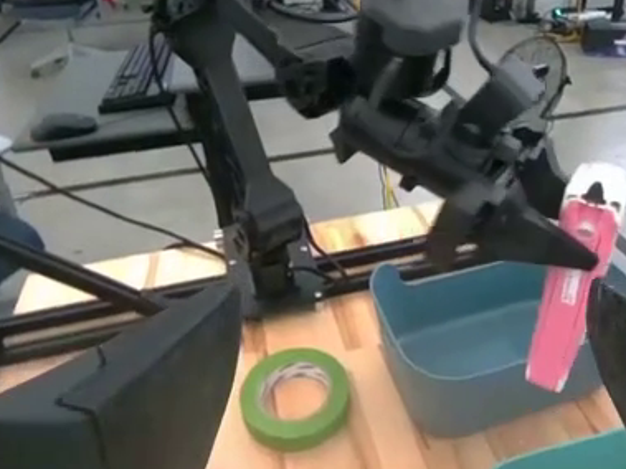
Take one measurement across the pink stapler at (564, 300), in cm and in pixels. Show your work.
True size ≈ 16.7 cm
Edge pixels: (539, 385), (606, 164)
Size in pixels = sqrt((606 - 539)^2 + (385 - 164)^2) = 231 px
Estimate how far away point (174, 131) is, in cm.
110.0
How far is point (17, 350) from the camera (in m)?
0.664
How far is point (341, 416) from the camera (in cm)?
56.9
